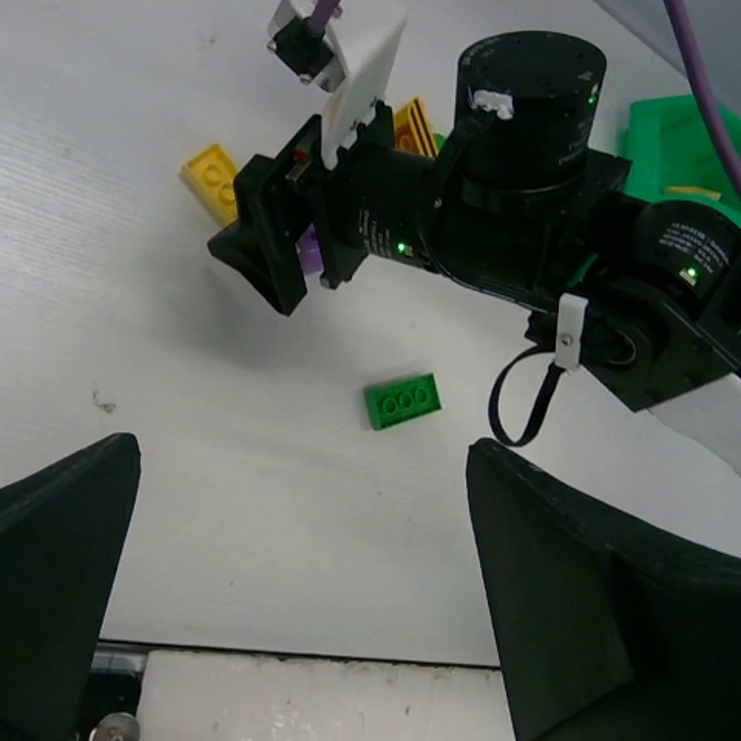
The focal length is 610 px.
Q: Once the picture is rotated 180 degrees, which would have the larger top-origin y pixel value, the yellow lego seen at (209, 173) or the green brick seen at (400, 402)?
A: the yellow lego
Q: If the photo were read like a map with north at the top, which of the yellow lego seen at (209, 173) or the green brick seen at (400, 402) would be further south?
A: the green brick
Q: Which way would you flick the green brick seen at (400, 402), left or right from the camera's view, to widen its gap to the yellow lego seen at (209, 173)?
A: right
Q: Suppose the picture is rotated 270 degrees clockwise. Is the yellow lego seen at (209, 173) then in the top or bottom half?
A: bottom
